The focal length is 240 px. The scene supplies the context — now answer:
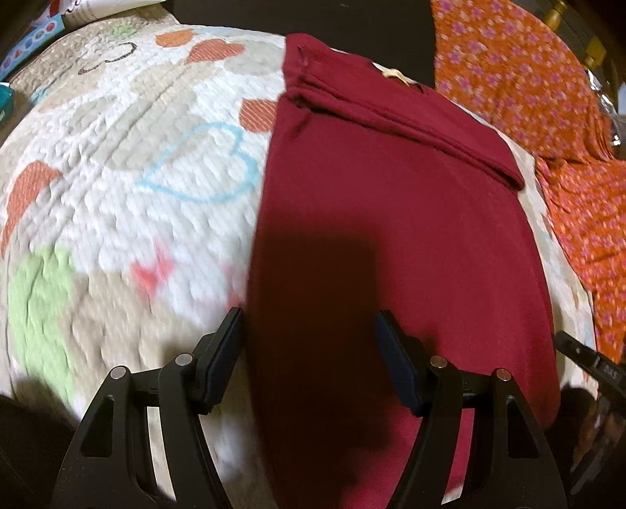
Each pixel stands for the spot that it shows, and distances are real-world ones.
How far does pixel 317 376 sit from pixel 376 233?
10.0 cm

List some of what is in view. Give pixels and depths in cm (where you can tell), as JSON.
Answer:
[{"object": "quilted heart-print cover", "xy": [117, 176], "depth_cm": 13.5}, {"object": "orange floral cloth", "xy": [548, 117]}, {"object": "dark red garment", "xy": [391, 219], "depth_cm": 16.9}]

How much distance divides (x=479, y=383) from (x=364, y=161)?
0.179 metres

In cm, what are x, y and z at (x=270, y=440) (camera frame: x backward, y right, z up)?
(-9.4, -2.0, -9.2)

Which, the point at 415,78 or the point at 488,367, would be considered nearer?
the point at 488,367

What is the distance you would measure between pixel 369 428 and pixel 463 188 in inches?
9.32

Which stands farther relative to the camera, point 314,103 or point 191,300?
point 314,103

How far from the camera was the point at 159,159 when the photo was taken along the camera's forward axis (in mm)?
152

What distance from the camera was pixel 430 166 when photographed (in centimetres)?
21.0

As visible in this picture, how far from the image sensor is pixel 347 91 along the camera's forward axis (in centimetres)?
19.9

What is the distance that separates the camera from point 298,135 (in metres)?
0.185

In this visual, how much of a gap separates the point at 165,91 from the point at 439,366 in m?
0.322

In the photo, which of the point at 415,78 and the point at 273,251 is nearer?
the point at 273,251

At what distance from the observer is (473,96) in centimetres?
38.2

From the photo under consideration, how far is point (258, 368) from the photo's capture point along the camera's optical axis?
0.108 metres

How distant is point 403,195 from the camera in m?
0.183

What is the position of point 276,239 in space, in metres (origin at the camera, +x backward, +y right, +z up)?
(-0.142, -0.020, 0.010)

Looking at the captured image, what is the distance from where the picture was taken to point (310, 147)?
18.2 cm
